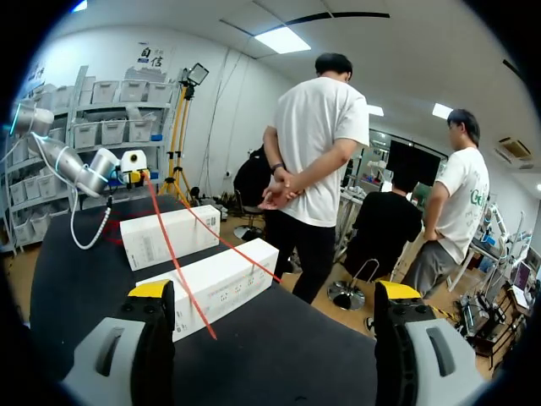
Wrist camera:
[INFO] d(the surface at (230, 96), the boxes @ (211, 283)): 297 cm
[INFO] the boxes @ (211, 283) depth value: 24 cm
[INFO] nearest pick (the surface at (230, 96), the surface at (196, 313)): the surface at (196, 313)
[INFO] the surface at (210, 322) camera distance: 26 cm
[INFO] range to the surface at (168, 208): 65 cm
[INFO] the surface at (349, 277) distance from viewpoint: 170 cm
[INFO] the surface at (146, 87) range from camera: 115 cm
